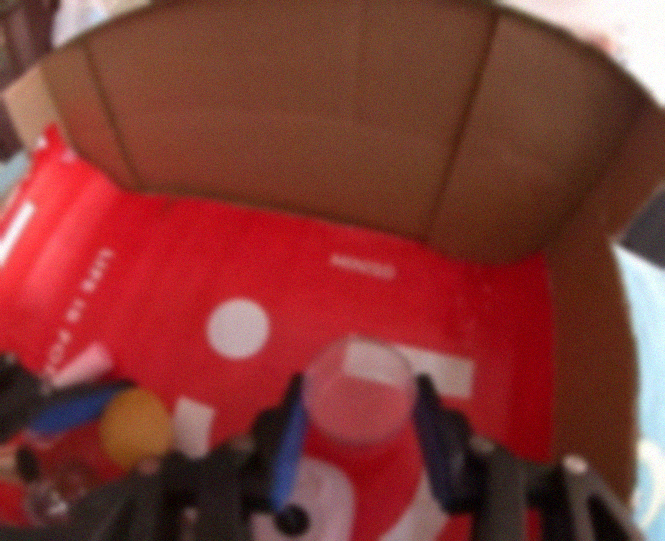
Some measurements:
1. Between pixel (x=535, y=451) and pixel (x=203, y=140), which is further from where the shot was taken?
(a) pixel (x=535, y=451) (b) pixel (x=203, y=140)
b
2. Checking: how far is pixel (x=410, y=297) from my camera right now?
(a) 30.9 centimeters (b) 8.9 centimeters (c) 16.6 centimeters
c
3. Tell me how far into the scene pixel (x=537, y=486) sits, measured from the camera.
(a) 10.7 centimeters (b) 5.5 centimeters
b
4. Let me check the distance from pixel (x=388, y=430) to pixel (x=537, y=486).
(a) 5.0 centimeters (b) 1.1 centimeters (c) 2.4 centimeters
a
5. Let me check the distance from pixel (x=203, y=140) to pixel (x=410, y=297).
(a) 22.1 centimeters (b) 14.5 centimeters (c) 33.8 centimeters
b
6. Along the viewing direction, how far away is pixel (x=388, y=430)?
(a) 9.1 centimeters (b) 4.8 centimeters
a
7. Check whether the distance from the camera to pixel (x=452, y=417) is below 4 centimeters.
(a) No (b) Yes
a
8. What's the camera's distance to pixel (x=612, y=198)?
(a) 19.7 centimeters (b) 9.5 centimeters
b
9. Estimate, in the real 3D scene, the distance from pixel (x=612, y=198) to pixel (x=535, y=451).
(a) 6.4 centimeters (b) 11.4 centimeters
b
